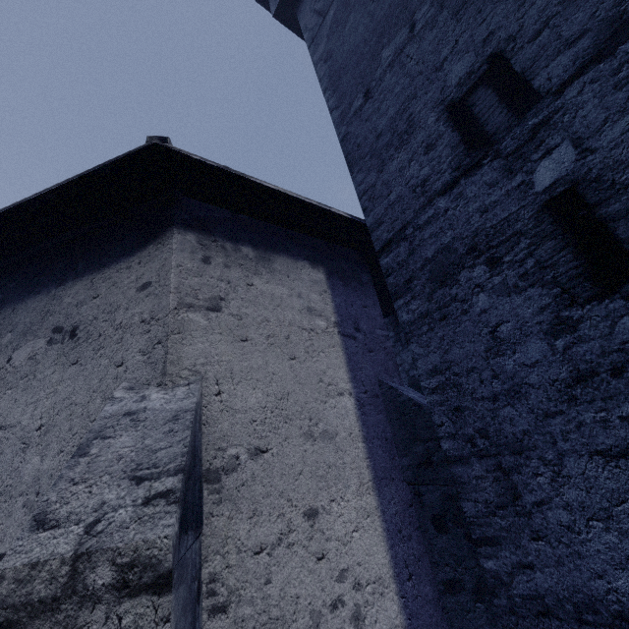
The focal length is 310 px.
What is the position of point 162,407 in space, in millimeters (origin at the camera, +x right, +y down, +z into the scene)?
(-1136, 695, 2354)

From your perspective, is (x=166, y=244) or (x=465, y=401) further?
(x=166, y=244)

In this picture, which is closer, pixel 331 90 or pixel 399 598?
pixel 399 598

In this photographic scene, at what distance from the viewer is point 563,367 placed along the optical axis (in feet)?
7.32

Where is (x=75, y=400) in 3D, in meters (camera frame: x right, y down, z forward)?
(-2.18, 0.78, 2.86)

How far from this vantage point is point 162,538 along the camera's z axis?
1.38 meters

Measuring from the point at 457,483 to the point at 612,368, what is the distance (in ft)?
4.92

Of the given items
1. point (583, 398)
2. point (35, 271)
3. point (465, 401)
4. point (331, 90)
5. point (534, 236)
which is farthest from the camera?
point (331, 90)

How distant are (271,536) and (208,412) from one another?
3.64 ft

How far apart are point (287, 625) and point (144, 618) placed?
1.50 meters

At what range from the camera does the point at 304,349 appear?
3.61m

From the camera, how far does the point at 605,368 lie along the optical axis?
6.71 ft

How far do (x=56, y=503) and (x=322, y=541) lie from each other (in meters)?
2.05

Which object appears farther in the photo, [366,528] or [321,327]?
[321,327]

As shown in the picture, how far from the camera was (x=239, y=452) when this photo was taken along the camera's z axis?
2691mm

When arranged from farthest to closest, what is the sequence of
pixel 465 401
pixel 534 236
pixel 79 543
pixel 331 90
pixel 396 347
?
1. pixel 396 347
2. pixel 331 90
3. pixel 465 401
4. pixel 534 236
5. pixel 79 543

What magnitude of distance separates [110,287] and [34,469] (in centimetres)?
175

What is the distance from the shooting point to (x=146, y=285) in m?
3.19

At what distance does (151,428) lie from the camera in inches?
83.0

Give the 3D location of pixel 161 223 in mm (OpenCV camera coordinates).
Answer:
(-1710, -1017, 3520)

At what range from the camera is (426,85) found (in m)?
3.65

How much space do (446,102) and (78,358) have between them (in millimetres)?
4609

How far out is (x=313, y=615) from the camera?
2.42 meters
